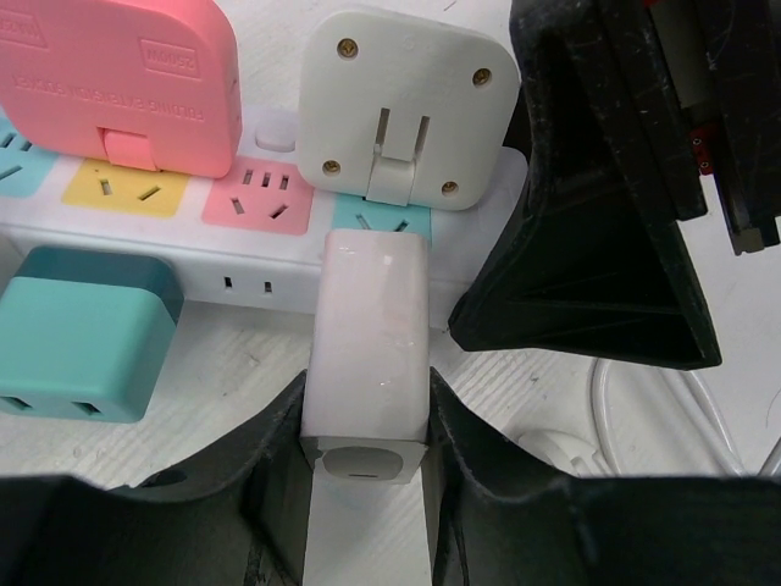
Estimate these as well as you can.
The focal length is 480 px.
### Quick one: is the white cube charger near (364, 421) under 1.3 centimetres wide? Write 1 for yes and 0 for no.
0

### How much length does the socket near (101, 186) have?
3.2 centimetres

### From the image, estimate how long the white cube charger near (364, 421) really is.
7.0 centimetres

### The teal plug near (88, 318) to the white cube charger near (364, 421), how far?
8.0 centimetres

